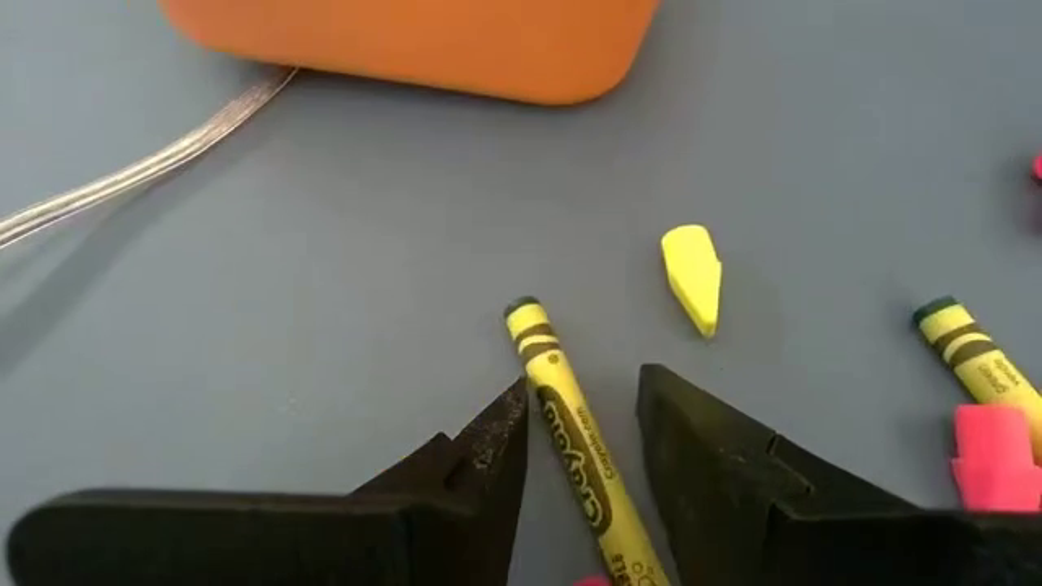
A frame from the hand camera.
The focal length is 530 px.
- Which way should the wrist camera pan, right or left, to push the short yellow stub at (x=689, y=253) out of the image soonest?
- left
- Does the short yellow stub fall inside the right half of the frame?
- yes
